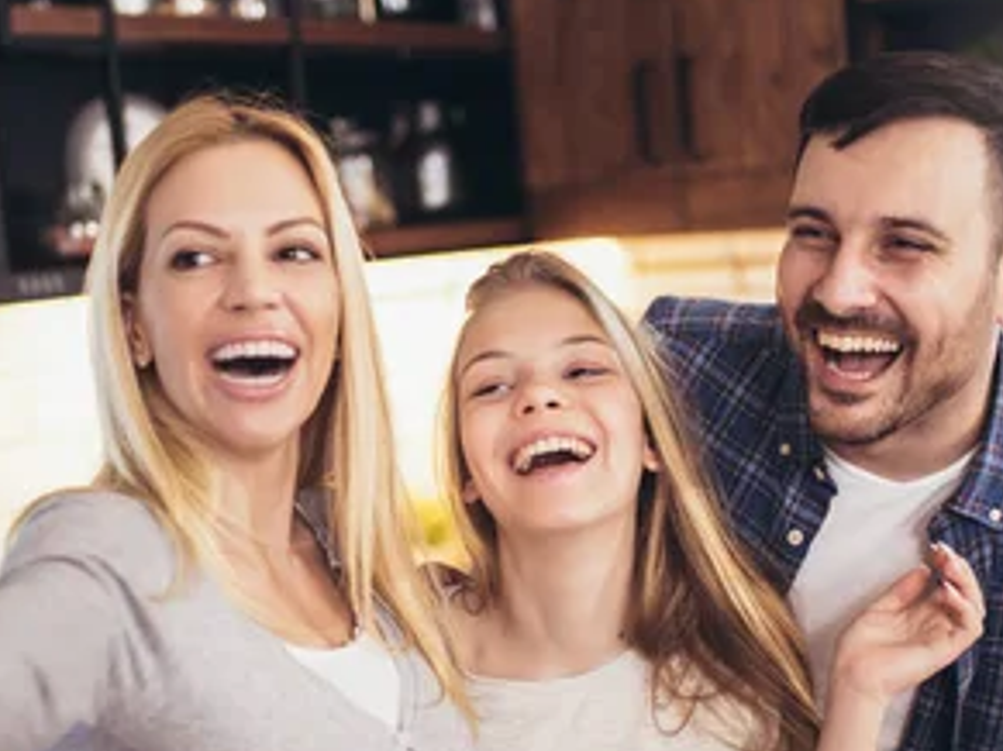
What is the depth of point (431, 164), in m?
3.254
